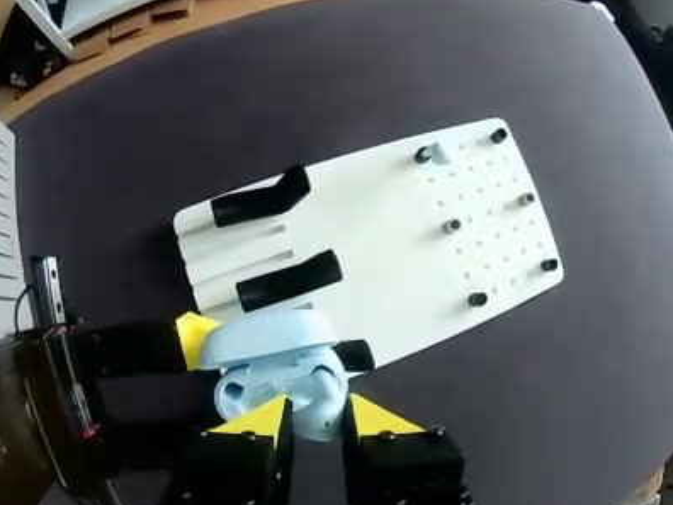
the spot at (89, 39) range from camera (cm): 100
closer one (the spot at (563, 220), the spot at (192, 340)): spot at (192, 340)
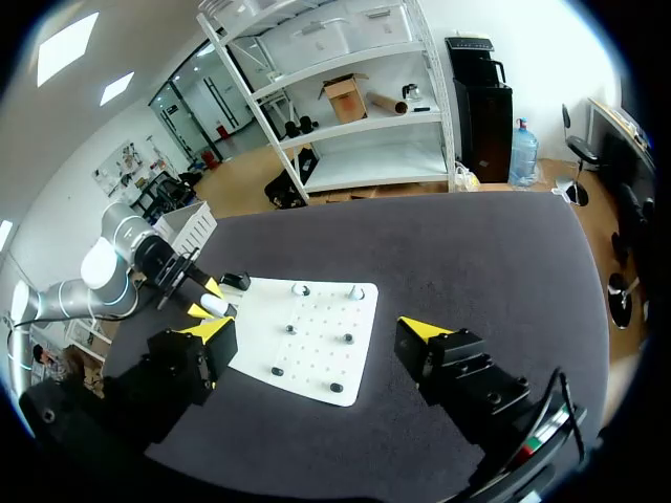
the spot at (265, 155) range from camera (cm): 310
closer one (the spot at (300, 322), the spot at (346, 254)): spot at (300, 322)
